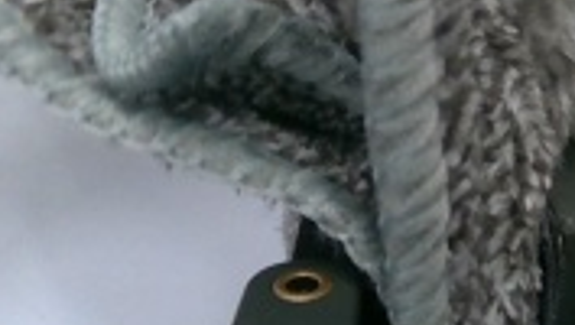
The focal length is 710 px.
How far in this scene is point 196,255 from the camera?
22.6cm

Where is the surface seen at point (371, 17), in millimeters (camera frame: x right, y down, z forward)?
(8, -13, 64)

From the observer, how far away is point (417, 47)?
0.211 feet

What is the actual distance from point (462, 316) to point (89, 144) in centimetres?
21.2

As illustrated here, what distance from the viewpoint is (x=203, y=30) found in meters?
0.07

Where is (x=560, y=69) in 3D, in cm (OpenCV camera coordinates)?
(3.1, -1.1, 7.7)

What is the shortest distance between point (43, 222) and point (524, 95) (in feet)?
0.68

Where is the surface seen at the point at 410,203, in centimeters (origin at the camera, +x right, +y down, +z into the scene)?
(1.2, 0.4, 6.8)

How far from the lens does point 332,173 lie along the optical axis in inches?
3.02

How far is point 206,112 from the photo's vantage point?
0.08 metres

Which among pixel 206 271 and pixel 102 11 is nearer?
pixel 102 11

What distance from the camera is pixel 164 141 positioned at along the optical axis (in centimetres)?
7.7

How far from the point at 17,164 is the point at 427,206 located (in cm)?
22.8

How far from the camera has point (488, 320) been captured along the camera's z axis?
0.07m

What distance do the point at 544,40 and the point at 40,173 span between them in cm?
22.0

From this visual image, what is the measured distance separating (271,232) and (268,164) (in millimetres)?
147

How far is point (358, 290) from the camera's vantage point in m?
0.07

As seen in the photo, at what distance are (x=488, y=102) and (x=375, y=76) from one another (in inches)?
0.54

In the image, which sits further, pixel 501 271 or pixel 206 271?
pixel 206 271

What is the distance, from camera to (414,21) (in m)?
0.06
